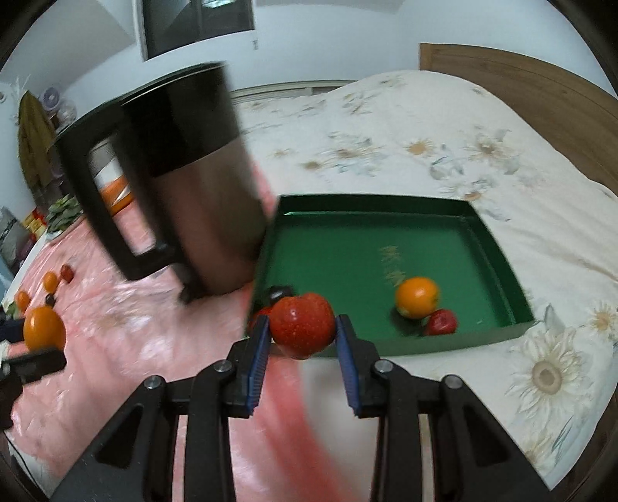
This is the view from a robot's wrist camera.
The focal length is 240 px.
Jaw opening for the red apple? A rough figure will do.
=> 32 millimetres
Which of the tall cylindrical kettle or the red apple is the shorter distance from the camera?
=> The red apple
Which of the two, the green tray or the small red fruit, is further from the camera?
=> The green tray
